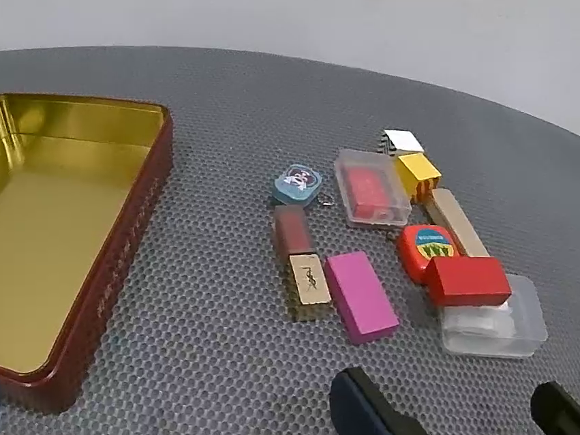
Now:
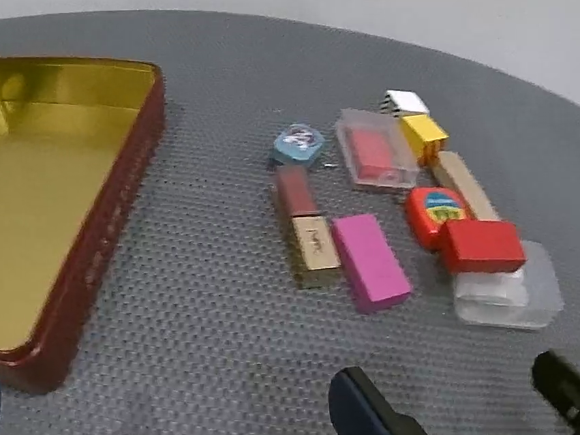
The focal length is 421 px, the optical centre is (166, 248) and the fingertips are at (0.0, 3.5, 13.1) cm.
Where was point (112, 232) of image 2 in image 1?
[121, 265]
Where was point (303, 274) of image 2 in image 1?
[298, 308]
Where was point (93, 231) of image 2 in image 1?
[105, 264]
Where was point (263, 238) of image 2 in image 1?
[262, 274]
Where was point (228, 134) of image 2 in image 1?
[232, 173]
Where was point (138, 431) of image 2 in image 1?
out of view
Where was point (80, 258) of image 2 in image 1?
[93, 290]
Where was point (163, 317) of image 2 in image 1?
[167, 345]
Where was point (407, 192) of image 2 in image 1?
[400, 230]
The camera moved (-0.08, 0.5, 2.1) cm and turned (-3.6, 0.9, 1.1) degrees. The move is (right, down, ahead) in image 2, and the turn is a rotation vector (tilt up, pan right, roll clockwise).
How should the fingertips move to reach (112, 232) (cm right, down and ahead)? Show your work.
Same point in image 1: (121, 265)
Lens distortion: small
With the camera's turn undone = (121, 265) rotated by (3.6, -0.9, -1.1) degrees = (114, 239)
Disparity in y = 239 - 232 = 7 px, too small to triangulate
Depth by eye ≈ 25.4 cm
Right of the camera = (x - centre x) × depth / focal length = (112 - 166) × 25.4 / 421 = -3.3 cm
Down from the camera = (y - centre y) × depth / focal length = (232 - 248) × 25.4 / 421 = -1.0 cm
Offset = (right, down, depth) - fingertips = (-3.3, -1.0, 25.4) - (0.0, 3.5, 13.1) = (-3.3, -4.5, 12.3) cm
Between the fingers? no
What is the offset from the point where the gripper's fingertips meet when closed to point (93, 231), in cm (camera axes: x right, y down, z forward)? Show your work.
Same point in image 1: (105, 264)
Lens distortion: small
With the camera's turn undone = (105, 264) rotated by (3.6, -0.9, -1.1) degrees = (98, 239)
Disparity in y = 239 - 231 = 8 px, too small to triangulate
Depth by eye ≈ 22.4 cm
Right of the camera = (x - centre x) × depth / focal length = (93 - 166) × 22.4 / 421 = -3.9 cm
Down from the camera = (y - centre y) × depth / focal length = (231 - 248) × 22.4 / 421 = -0.9 cm
Offset = (right, down, depth) - fingertips = (-3.9, -0.9, 22.4) - (0.0, 3.5, 13.1) = (-3.9, -4.4, 9.3) cm
Between the fingers? no
